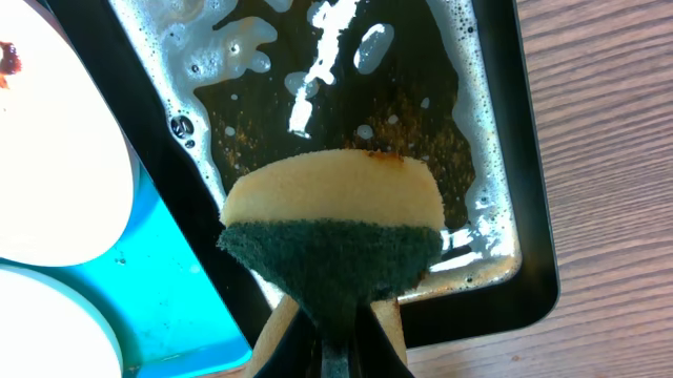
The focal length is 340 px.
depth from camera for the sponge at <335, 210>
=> The depth is 75 mm.
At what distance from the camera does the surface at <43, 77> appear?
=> 189 mm, roughly.
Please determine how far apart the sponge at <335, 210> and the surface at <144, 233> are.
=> Approximately 215 mm.
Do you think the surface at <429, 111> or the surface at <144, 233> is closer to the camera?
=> Looks like the surface at <429, 111>.
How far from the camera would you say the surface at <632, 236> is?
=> I'd say 205 mm.
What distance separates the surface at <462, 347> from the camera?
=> Its depth is about 252 mm.
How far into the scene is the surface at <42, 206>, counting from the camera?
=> 228 mm or so.
